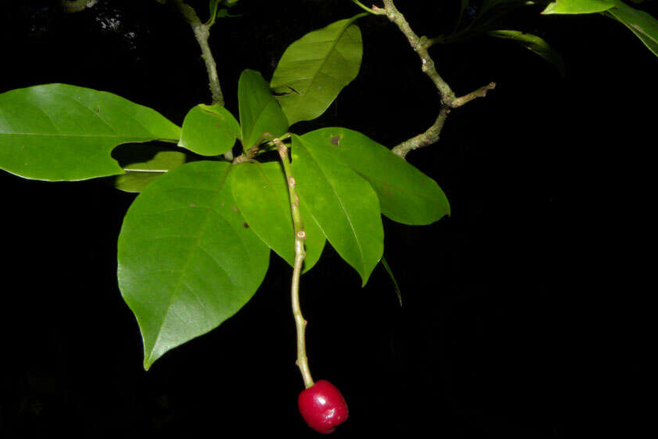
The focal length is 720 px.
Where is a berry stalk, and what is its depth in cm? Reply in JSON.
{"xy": [298, 263], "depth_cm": 22.3}
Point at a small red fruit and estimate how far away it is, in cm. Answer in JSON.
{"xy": [322, 407], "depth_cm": 22.4}
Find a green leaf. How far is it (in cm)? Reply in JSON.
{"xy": [56, 131], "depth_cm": 23.8}
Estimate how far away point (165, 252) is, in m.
0.211
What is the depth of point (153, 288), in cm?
20.3
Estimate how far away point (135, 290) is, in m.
0.201
